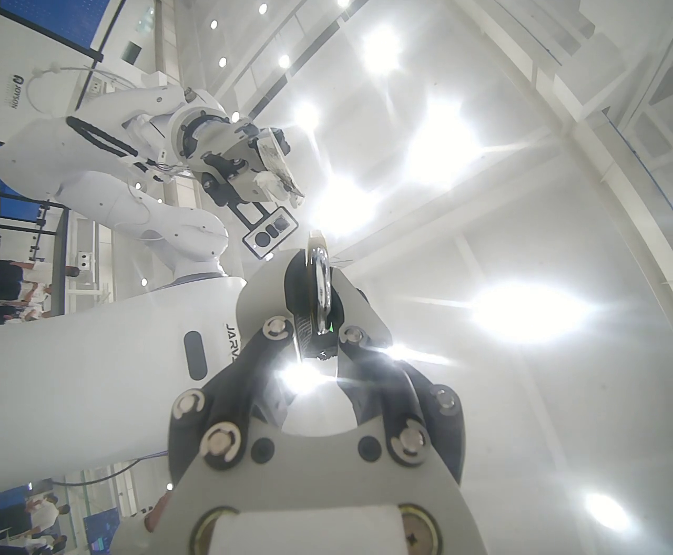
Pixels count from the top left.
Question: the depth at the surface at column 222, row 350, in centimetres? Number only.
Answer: 38.2

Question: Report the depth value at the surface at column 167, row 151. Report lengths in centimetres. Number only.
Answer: 27.4

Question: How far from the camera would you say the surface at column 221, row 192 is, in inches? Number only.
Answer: 8.6

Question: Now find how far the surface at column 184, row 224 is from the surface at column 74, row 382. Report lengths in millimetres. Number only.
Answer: 305

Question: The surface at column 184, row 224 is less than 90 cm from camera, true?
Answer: yes

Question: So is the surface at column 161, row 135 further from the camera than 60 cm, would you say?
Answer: no

